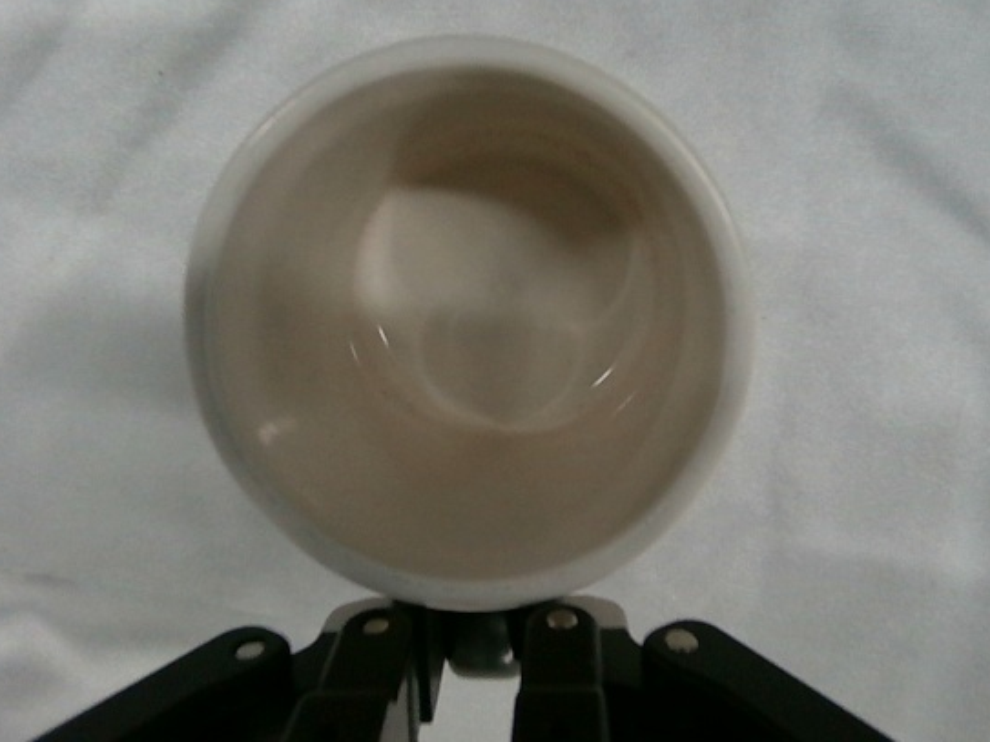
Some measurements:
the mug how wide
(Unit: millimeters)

165 millimeters

